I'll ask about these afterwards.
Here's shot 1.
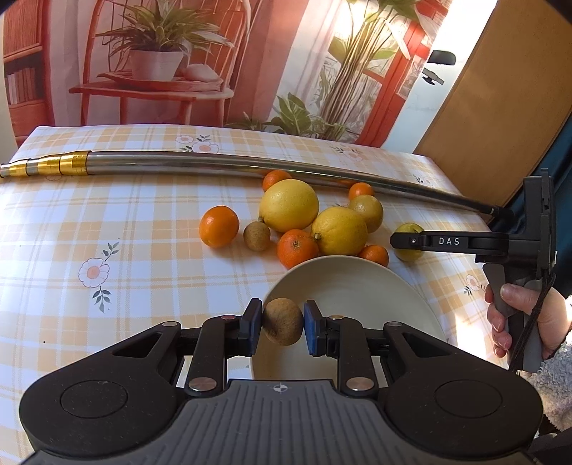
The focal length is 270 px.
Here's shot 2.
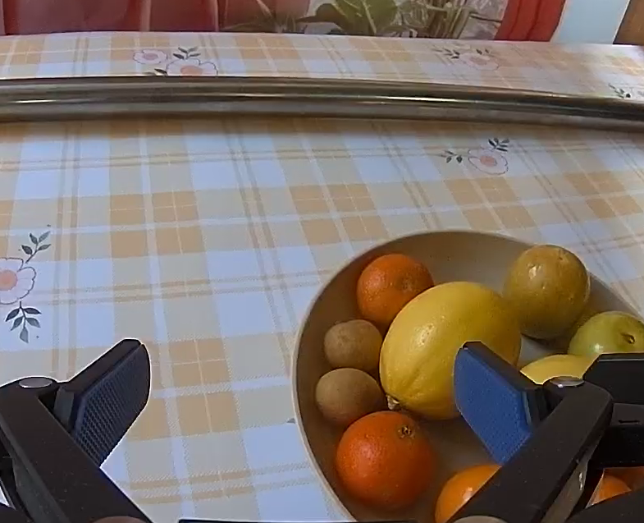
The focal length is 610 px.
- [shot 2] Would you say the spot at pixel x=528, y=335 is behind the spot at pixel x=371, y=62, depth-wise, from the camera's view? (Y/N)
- N.
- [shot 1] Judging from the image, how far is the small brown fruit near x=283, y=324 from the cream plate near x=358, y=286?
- 14.4 cm.
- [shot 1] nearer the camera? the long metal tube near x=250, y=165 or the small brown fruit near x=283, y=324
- The small brown fruit.
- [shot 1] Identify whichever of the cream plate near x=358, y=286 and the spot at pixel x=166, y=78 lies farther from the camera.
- The spot at pixel x=166, y=78.
